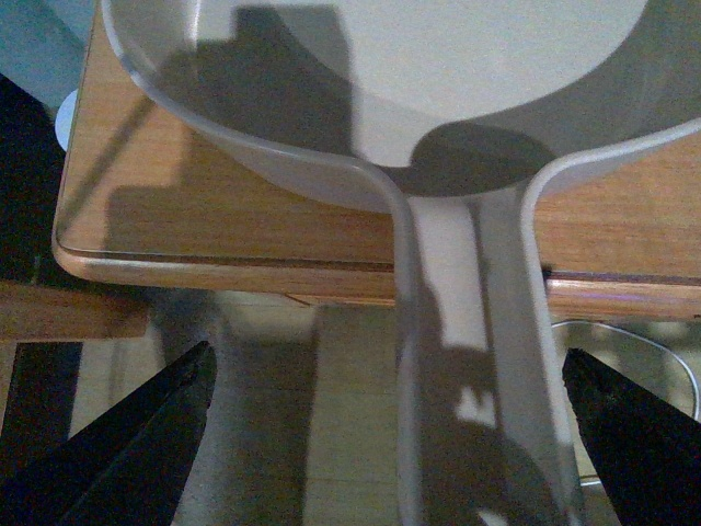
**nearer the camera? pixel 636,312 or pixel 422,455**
pixel 422,455

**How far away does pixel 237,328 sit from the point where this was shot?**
675 millimetres

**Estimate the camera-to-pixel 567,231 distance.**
164 millimetres

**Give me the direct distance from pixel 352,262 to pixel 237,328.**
545 millimetres

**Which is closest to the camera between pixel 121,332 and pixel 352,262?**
pixel 352,262

